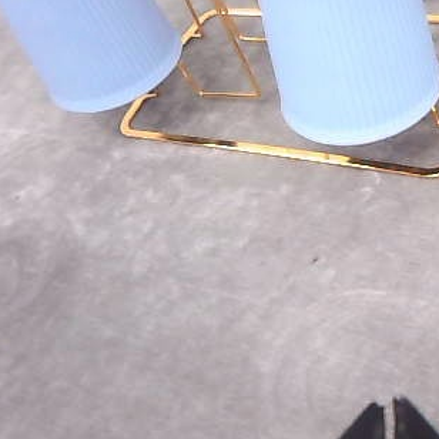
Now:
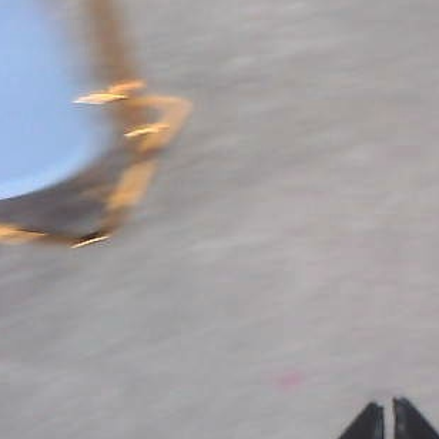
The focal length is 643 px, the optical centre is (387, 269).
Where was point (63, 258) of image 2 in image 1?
[414, 191]
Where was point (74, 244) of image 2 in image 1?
[423, 177]
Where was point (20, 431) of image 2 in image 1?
[400, 354]
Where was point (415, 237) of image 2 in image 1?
out of view
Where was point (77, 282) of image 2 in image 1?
[430, 216]
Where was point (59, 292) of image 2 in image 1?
[415, 225]
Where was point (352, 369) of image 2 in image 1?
out of view
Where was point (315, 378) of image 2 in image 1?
out of view
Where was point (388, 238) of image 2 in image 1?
out of view
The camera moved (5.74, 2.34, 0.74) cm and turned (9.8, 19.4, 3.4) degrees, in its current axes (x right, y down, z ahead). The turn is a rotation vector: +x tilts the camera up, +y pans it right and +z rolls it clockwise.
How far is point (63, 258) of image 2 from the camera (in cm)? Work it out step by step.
In image 1: (414, 191)
Lens distortion: small
With the camera's turn undone = (414, 191) rotated by (-9.8, -19.4, -3.4) degrees = (189, 307)
Shift in x = 189 - 63 = 126 px
Pixels from centre = 189 - 387 = -198 px
Depth = (focal length * move right - pixels from centre * move ahead) / shift = (643 * 5.74 - (-198) * 0.74) / 126 = (3690.82 - (-146.52)) / 126 = 3837.34 / 126 = 30.5 cm
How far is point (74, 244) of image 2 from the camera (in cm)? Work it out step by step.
In image 1: (423, 177)
Lens distortion: small
With the camera's turn undone = (423, 177) rotated by (-9.8, -19.4, -3.4) degrees = (198, 292)
Shift in x = 198 - 74 = 124 px
Pixels from centre = 198 - 387 = -189 px
Depth = (focal length * move right - pixels from centre * move ahead) / shift = (643 * 5.74 - (-189) * 0.74) / 124 = (3690.82 - (-139.86)) / 124 = 3830.68 / 124 = 30.9 cm
